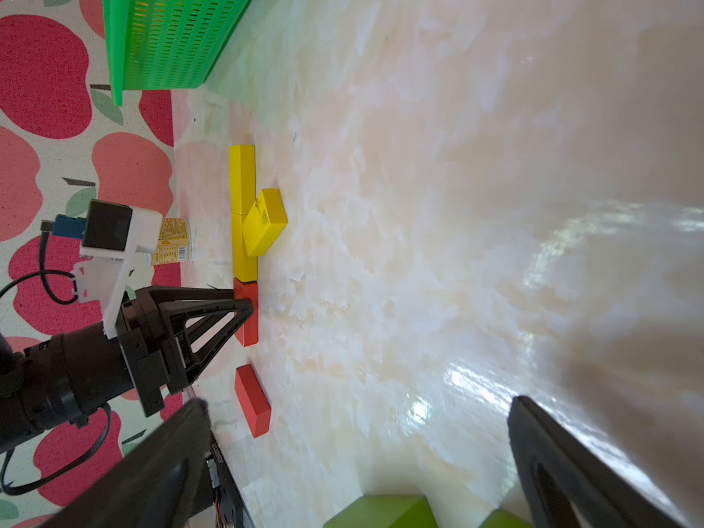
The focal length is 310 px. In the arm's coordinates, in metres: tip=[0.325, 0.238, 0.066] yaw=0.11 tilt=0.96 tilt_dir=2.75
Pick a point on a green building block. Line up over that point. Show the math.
Green building block: at (372, 505)
Where the gripper would land: (462, 365)
Offset right in the image ≈ -0.046 m
Offset up in the image ≈ -0.086 m
Image right, in the arm's axes = (cos(yaw), sin(yaw)) = (cos(0.11), sin(0.11)) = (0.994, 0.110)
Image up, in the arm's axes = (-sin(yaw), cos(yaw)) = (-0.110, 0.994)
Move = offset right × image right + offset up × image up = -0.046 × (0.994, 0.110) + (-0.086) × (-0.110, 0.994) = (-0.036, -0.091) m
Goal = tip + move = (0.325, 0.238) + (-0.036, -0.091) = (0.289, 0.147) m
Length of the move = √((-0.036)² + (-0.091)²) = 0.098 m
Lined up before the move (within 0.02 m)? 0.098 ≥ 0.02, so no
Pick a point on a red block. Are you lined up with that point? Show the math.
Red block: at (257, 409)
Where the gripper would land: (462, 365)
Offset right in the image ≈ -0.215 m
Offset up in the image ≈ -0.114 m
Image right, in the arm's axes = (cos(yaw), sin(yaw)) = (cos(0.11), sin(0.11)) = (0.994, 0.110)
Image up, in the arm's axes = (-sin(yaw), cos(yaw)) = (-0.110, 0.994)
Move = offset right × image right + offset up × image up = -0.215 × (0.994, 0.110) + (-0.114) × (-0.110, 0.994) = (-0.201, -0.137) m
Goal = tip + move = (0.325, 0.238) + (-0.201, -0.137) = (0.124, 0.101) m
Length of the move = √((-0.201)² + (-0.137)²) = 0.243 m
Lined up (within 0.02 m)? 0.243 ≥ 0.02, so no
